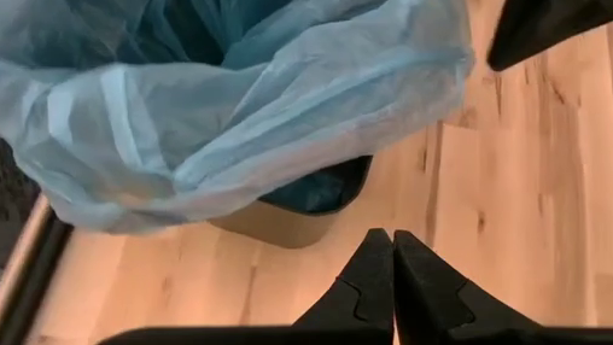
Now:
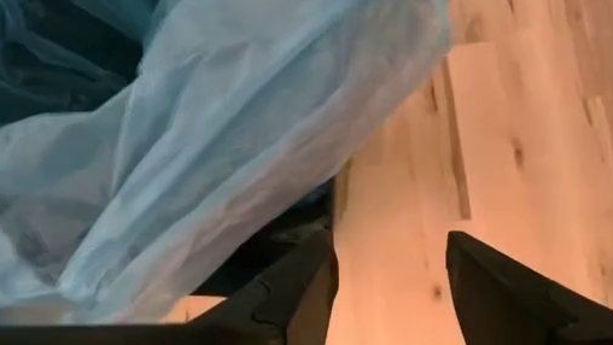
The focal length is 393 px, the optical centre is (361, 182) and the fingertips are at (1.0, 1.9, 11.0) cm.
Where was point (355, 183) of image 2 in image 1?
[345, 209]
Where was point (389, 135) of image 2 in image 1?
[382, 177]
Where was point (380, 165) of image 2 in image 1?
[368, 200]
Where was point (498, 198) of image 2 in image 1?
[458, 251]
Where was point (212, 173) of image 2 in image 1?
[296, 132]
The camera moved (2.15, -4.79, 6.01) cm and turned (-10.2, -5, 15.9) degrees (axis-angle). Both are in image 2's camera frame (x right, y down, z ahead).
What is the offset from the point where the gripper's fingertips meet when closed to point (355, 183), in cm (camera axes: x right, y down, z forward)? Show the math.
Same point in image 1: (345, 209)
Lens distortion: small
With the camera's turn undone = (345, 209) rotated by (10.2, 5, -15.9) degrees = (377, 138)
Disparity in y = 138 - 183 = -45 px
Pixels from centre = 138 - 182 = -44 px
Depth = (focal length · move down - pixels from centre · move ahead) / disparity = (393 · (-4.79) - (-44) · 6.01) / (-45) = (-1882.47 - (-264.44)) / (-45) = -1618.03 / (-45) = 36.0 cm
Right of the camera = (x - centre x) · depth / focal length = (355 - 361) · 36.0 / 393 = -0.5 cm
Down from the camera = (y - centre y) · depth / focal length = (183 - 182) · 36.0 / 393 = 0.1 cm
Offset = (right, down, depth) - fingertips = (-0.5, 0.1, 36.0) - (1.0, 1.9, 11.0) = (-1.5, -1.8, 25.0) cm
Would the fingertips close on that exact spot? no
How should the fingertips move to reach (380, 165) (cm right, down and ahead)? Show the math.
Same point in image 1: (368, 200)
Lens distortion: small
With the camera's turn undone = (368, 200) rotated by (10.2, 5, -15.9) degrees = (397, 123)
Disparity in y = 123 - 165 = -42 px
Pixels from centre = 123 - 182 = -59 px
Depth = (focal length · move down - pixels from centre · move ahead) / disparity = (393 · (-4.79) - (-59) · 6.01) / (-42) = (-1882.47 - (-354.59)) / (-42) = -1527.88 / (-42) = 36.4 cm
Right of the camera = (x - centre x) · depth / focal length = (380 - 361) · 36.4 / 393 = 1.8 cm
Down from the camera = (y - centre y) · depth / focal length = (165 - 182) · 36.4 / 393 = -1.6 cm
Offset = (right, down, depth) - fingertips = (1.8, -1.6, 36.4) - (1.0, 1.9, 11.0) = (0.8, -3.5, 25.4) cm
Would the fingertips close on that exact spot? no
